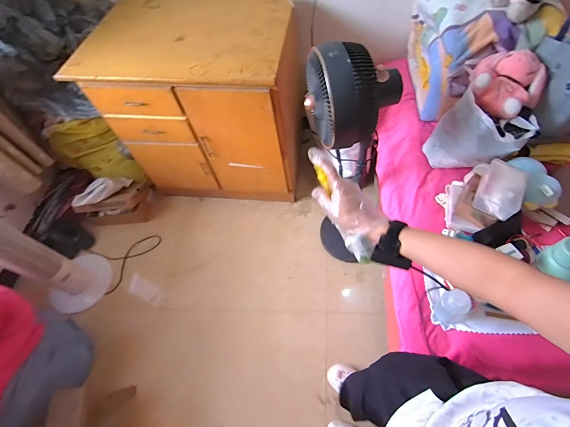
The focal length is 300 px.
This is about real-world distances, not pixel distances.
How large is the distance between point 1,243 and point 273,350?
3.669 feet

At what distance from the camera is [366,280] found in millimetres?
1452

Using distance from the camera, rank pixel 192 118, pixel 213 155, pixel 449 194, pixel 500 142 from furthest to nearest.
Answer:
1. pixel 213 155
2. pixel 192 118
3. pixel 449 194
4. pixel 500 142

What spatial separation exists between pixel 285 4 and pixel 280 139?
1.998ft

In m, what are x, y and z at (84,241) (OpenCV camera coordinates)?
(-1.102, 0.159, 1.776)

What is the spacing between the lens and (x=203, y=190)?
1.812 meters

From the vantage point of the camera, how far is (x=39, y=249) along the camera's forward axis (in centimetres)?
134.2

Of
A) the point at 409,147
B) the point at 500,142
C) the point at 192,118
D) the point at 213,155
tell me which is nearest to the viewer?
the point at 500,142

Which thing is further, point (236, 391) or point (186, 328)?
point (186, 328)

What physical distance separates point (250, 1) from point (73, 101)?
0.975 m

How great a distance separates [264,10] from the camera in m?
1.397

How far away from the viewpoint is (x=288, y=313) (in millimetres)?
1418

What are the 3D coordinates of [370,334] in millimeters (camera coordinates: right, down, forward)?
(394, 557, 1344)

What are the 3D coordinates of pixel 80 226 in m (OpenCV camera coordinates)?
(-1.125, 0.079, 1.785)

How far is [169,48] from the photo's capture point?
1261 millimetres

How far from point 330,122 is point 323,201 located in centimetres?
35.7

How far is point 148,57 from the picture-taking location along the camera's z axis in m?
1.233

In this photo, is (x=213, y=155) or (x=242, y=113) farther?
(x=213, y=155)

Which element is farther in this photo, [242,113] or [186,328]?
[186,328]

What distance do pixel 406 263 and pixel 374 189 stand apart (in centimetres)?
117.0

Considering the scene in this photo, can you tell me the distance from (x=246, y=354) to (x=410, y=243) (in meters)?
1.138

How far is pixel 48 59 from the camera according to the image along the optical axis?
1.445m

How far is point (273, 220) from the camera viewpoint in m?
1.715
